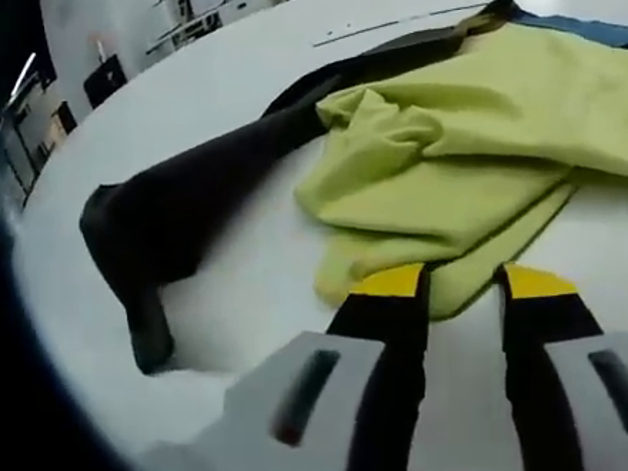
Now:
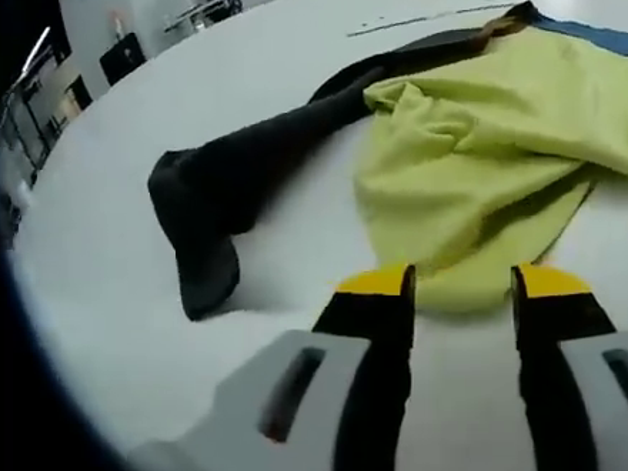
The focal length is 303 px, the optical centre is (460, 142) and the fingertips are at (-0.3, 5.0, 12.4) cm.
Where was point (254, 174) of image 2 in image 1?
[194, 206]
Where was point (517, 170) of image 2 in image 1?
[493, 179]
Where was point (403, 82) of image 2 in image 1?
[363, 89]
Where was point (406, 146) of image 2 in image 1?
[364, 158]
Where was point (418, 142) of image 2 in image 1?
[378, 152]
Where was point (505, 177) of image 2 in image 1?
[479, 187]
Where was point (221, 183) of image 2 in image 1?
[156, 219]
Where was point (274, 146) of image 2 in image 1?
[215, 170]
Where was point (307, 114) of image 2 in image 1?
[255, 131]
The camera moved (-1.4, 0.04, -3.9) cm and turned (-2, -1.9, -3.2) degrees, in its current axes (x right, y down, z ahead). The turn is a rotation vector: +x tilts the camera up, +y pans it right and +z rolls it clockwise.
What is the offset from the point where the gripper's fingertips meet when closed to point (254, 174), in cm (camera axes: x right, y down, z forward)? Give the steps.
Match in image 1: (194, 206)
Lens distortion: too large to triangulate
Depth by eye ≈ 17.1 cm
Right of the camera ≈ -14.0 cm
Down from the camera ≈ 2.2 cm
Offset = (right, down, depth) - fingertips = (-14.0, 2.2, 17.1) - (-0.3, 5.0, 12.4) = (-13.7, -2.8, 4.7) cm
Between the fingers? no
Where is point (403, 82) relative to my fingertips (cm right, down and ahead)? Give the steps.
Match in image 1: (363, 89)
Lens distortion: too large to triangulate
Depth by eye ≈ 26.2 cm
Right of the camera ≈ -5.1 cm
Down from the camera ≈ -5.4 cm
Offset = (right, down, depth) - fingertips = (-5.1, -5.4, 26.2) - (-0.3, 5.0, 12.4) = (-4.8, -10.4, 13.8) cm
Between the fingers? no
